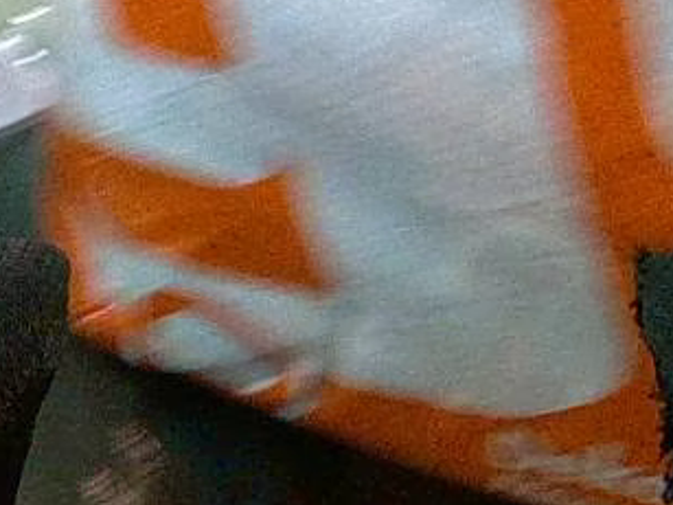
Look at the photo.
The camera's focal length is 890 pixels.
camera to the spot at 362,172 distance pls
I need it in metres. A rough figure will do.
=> 0.18 meters.
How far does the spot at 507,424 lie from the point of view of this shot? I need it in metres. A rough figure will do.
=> 0.23 meters.
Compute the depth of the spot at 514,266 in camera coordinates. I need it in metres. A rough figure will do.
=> 0.18 meters.
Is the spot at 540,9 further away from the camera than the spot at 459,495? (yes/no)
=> No.
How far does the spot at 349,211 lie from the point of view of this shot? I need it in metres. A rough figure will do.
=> 0.19 meters.
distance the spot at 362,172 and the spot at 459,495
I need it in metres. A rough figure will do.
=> 0.14 meters.
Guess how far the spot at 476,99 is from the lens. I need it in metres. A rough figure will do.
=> 0.16 meters.
